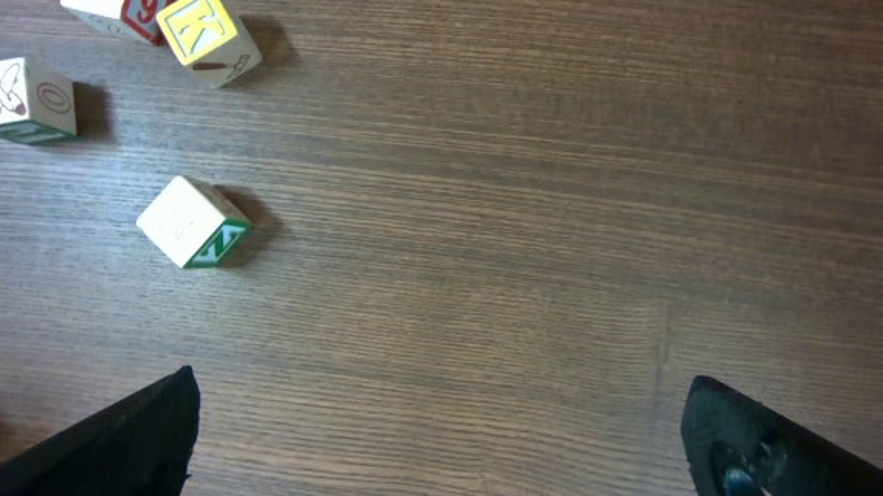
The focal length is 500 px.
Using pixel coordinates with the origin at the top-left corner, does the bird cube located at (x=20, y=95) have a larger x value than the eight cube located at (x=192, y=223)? no
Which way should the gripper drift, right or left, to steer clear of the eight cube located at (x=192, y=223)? right
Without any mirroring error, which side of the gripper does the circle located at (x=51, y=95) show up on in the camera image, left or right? left
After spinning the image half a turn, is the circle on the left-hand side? no
